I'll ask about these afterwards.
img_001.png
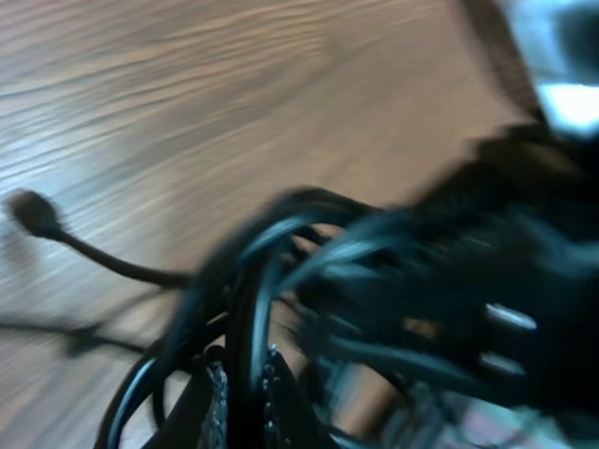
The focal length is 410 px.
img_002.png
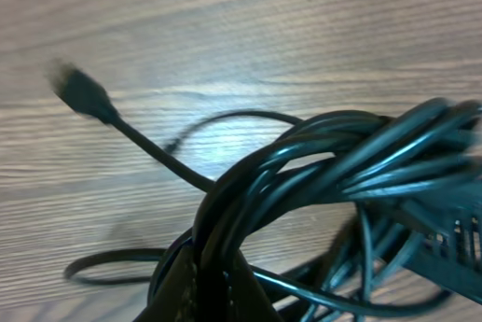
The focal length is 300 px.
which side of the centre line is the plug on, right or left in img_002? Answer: left
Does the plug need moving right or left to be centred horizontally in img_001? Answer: right
